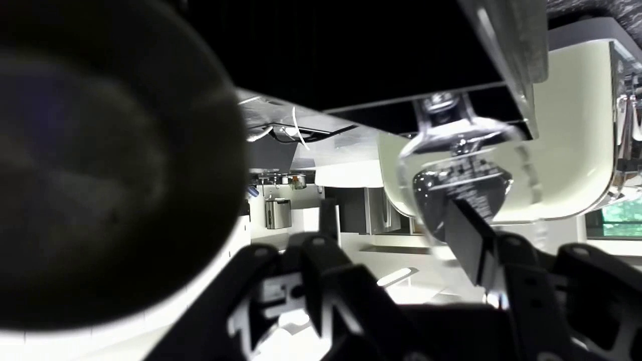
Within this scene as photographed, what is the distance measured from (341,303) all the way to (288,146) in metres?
0.776

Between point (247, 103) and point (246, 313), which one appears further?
point (247, 103)

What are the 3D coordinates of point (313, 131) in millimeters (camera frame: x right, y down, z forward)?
(-22, -106, 786)

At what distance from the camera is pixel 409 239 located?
5129 millimetres

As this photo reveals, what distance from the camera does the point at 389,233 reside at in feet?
17.879

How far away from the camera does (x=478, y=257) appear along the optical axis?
0.133 meters

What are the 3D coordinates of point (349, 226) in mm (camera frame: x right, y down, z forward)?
(384, 694, 5607)

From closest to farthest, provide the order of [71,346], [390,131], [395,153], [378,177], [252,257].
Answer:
[252,257], [390,131], [395,153], [378,177], [71,346]

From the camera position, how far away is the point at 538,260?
0.118 metres

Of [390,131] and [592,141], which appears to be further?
[592,141]

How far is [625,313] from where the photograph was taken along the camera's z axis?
99mm

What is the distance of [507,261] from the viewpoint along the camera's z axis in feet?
0.357

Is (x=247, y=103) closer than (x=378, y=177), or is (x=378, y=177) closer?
(x=247, y=103)

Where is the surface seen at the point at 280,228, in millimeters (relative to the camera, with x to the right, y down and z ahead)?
(-576, 624, 4825)

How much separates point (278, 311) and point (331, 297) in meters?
0.029

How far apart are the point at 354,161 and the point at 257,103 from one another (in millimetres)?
1199

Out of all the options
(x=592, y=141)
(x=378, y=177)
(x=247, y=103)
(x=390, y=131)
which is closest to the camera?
(x=390, y=131)

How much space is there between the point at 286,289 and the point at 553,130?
301 mm

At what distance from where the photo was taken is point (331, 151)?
48.30 inches

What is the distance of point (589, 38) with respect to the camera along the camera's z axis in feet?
0.975

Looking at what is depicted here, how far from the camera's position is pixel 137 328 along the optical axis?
122.94 inches

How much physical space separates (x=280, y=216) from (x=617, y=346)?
4.792 meters
